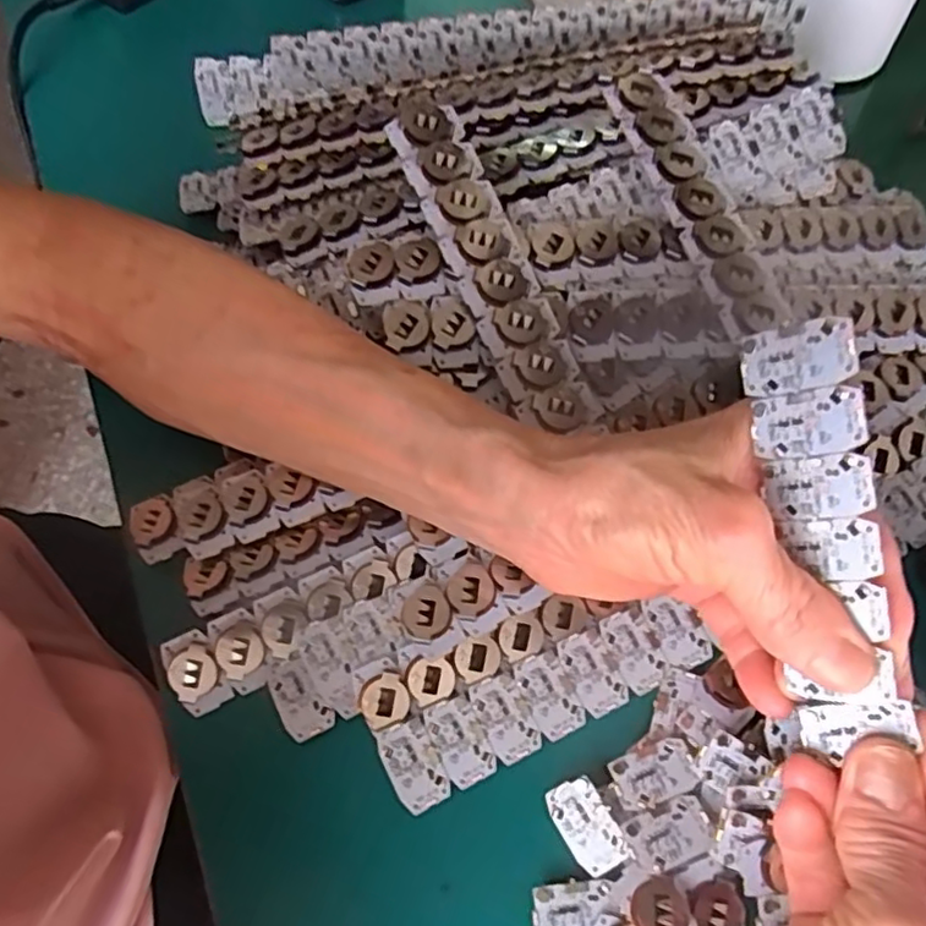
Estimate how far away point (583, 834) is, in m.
0.246
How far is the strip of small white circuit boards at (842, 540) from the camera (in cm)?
20.7
